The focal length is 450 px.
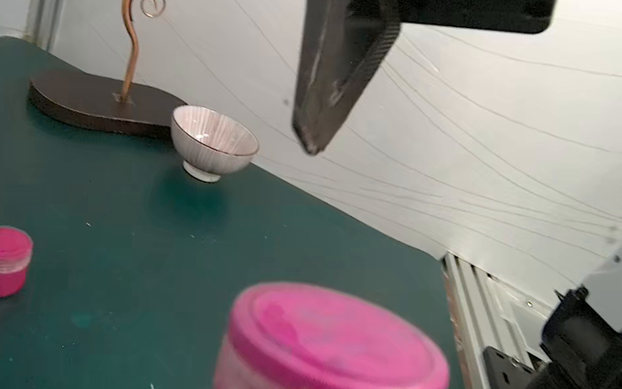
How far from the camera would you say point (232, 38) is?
655mm

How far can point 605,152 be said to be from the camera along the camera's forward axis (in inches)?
25.45

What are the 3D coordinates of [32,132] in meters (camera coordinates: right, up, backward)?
(-0.299, 0.062, -0.469)

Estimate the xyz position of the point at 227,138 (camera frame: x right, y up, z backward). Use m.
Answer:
(-0.112, 0.071, -0.590)

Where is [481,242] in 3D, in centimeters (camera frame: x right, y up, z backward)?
(26.6, -7.0, -71.5)

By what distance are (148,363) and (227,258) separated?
14.9cm

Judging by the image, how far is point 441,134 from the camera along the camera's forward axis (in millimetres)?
665

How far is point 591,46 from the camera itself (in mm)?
603

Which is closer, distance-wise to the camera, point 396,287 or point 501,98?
point 396,287

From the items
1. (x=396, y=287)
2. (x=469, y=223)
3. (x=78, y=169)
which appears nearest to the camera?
(x=78, y=169)

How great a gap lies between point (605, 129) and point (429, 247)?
0.288 metres

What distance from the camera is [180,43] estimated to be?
667 mm

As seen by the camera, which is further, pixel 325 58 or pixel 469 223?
pixel 469 223

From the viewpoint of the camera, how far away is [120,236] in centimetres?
40.3

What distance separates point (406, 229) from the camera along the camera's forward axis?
2.373ft

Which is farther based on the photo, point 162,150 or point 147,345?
point 162,150

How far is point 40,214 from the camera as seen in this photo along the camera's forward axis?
0.377 metres

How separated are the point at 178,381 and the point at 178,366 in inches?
0.45

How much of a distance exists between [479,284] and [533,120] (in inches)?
9.31

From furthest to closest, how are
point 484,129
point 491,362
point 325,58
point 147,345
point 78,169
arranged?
point 484,129 > point 491,362 > point 78,169 > point 147,345 > point 325,58

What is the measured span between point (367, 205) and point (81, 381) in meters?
0.505

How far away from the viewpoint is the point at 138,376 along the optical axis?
0.986 ft

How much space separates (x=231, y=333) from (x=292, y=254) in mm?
446
